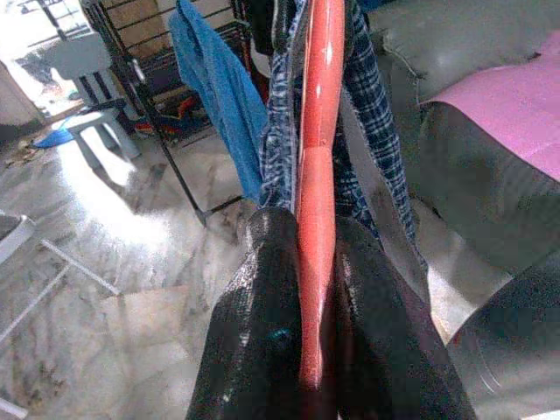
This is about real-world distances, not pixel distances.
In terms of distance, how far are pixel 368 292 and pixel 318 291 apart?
1.2cm

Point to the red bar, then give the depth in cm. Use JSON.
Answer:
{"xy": [317, 176], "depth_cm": 8.7}

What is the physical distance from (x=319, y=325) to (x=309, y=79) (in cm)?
6.4

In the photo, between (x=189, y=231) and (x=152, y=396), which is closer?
(x=152, y=396)

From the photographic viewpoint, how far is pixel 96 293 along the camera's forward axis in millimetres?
1247

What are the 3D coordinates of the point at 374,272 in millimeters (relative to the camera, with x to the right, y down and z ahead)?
(17, 12, 65)

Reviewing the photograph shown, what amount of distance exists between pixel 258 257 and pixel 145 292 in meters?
1.244

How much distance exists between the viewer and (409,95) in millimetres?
932

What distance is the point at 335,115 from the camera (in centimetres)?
9.4

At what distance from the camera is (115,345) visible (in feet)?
3.476

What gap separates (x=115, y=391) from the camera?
945mm

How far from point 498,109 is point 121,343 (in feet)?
3.788

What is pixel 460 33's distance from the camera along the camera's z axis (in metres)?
0.833

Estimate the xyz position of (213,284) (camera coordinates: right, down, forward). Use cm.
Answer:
(-22.5, 24.1, 114.0)

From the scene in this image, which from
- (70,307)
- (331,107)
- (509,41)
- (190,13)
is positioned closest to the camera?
(331,107)

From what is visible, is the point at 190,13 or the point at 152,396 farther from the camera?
the point at 152,396

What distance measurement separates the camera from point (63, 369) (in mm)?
1039

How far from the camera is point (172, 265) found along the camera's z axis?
4.123 feet
